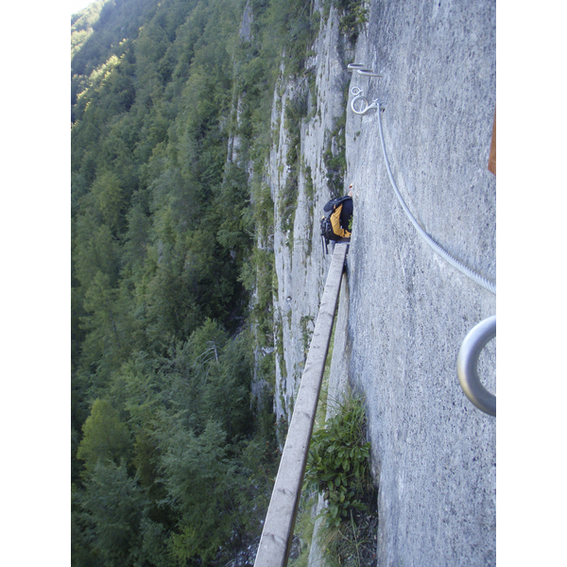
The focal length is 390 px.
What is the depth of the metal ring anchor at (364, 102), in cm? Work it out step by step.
Endpoints: (350, 89), (384, 109)
True span ≈ 30.4 cm
Span in pixels = √((384 - 350)² + (109 - 89)²) = 39 px
Depth = focal length · true span / span in pixels = 390 · 30.4 / 39 = 304.0 cm
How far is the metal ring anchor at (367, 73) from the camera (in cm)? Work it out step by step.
Endpoints: (356, 70), (382, 75)
True span ≈ 22.0 cm
Span in pixels = √((382 - 356)² + (75 - 70)²) = 26 px
Depth = focal length · true span / span in pixels = 390 · 22.0 / 26 = 330.0 cm
